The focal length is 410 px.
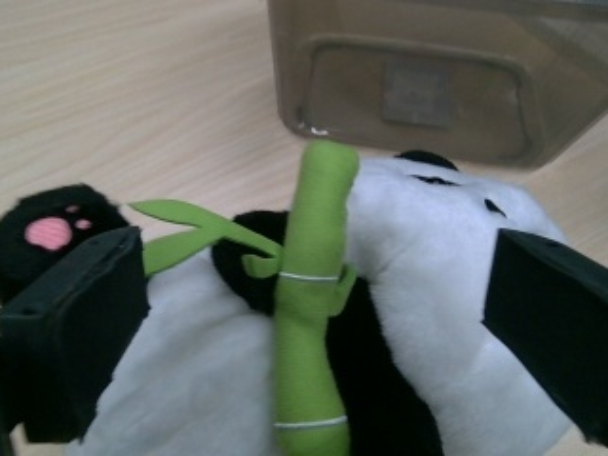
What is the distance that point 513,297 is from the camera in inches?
3.41

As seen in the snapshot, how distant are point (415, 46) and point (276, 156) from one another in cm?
11.7

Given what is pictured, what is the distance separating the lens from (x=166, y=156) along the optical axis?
29.1cm

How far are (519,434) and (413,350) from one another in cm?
4.4

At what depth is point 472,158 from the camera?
304 millimetres

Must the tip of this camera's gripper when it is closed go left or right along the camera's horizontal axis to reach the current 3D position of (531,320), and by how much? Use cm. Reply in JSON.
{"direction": "right", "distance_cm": 4.1}

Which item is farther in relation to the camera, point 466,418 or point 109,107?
point 109,107

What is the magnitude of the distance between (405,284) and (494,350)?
36 mm

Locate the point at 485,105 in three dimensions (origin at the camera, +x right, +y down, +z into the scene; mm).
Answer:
(110, -75, 256)

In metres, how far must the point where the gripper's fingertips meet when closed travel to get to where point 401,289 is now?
0.055

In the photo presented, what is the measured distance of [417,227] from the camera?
0.157 metres

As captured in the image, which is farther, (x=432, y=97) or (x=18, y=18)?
(x=18, y=18)

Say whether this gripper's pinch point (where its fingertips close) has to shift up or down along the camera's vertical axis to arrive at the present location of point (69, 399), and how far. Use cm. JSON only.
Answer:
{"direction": "down", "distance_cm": 1.8}

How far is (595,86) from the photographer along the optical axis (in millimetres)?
234

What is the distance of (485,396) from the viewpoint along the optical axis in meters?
0.144

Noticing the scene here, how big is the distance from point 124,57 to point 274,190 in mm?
189

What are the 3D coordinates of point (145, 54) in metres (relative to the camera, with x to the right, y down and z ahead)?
(-0.137, -0.150, 0.346)

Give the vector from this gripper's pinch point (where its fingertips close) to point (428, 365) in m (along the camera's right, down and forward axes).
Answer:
(0.041, 0.041, 0.034)

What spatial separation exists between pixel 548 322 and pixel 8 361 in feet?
0.295

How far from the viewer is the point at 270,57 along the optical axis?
0.352 m

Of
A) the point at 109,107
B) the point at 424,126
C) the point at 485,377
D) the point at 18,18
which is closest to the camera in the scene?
the point at 485,377

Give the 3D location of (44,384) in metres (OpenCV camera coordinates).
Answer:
(-0.038, 0.023, 0.058)

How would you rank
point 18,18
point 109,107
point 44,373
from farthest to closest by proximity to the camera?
point 18,18 > point 109,107 > point 44,373

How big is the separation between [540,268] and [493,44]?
179 millimetres

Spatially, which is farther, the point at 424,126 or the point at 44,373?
the point at 424,126

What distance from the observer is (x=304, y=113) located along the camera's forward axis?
28.5cm

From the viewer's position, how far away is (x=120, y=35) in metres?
0.357
